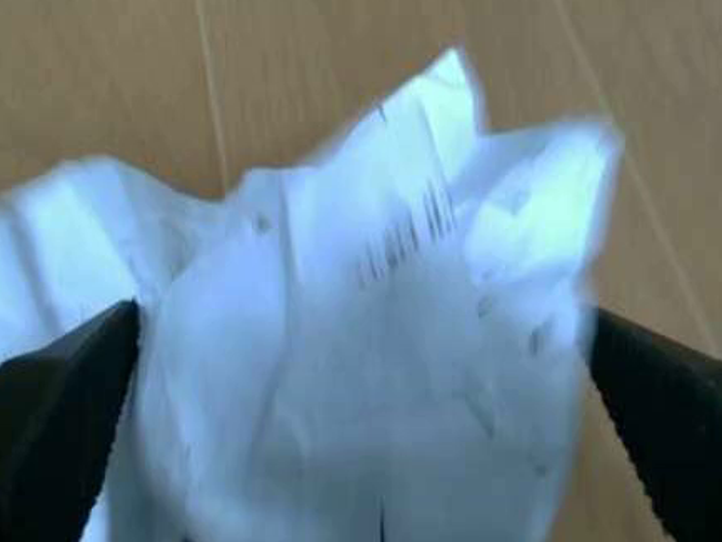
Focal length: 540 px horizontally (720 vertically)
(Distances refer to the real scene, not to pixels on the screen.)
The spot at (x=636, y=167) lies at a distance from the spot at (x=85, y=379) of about 0.184 m.
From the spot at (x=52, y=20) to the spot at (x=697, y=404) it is 0.241 m.
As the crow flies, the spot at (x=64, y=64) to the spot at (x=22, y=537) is 0.179 m.
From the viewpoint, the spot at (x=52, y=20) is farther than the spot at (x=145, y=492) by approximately 0.085 m.
